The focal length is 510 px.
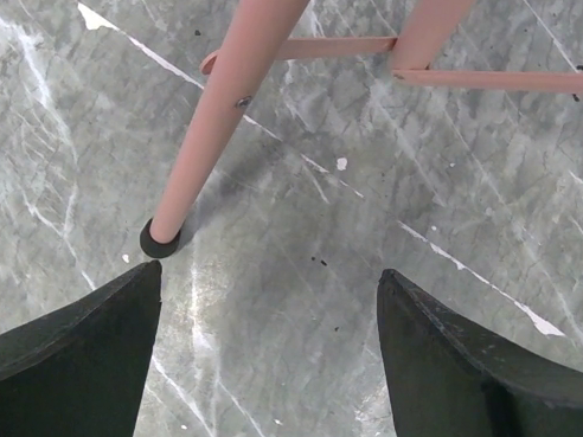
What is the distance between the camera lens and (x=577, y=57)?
0.938 ft

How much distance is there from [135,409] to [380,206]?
184 mm

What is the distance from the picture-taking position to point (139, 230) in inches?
10.95

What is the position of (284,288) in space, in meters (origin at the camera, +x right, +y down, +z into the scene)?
(-0.004, 0.038, 0.277)

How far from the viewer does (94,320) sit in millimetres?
100

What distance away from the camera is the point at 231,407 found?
0.27 metres

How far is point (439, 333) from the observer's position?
0.09 meters

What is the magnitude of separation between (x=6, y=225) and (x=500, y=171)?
0.896 feet

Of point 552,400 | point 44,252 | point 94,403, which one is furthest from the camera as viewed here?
point 44,252

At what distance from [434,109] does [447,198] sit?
50 mm

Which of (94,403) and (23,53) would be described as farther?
(23,53)

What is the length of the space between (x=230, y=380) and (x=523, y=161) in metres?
0.20

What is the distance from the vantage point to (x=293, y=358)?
0.900ft

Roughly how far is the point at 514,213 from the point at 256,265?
0.14 meters

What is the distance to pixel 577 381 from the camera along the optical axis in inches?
2.83

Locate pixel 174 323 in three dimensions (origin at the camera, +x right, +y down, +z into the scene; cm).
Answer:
(-6.3, 5.7, 27.5)

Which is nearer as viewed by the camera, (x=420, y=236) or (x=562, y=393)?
(x=562, y=393)

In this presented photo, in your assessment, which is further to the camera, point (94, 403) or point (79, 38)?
point (79, 38)

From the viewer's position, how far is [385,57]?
0.935 ft

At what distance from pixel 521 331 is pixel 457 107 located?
127 millimetres

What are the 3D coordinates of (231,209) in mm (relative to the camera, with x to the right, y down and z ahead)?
(-33, -5, 279)

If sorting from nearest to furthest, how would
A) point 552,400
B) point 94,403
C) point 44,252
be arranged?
point 552,400
point 94,403
point 44,252

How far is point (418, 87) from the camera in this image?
11.14 inches
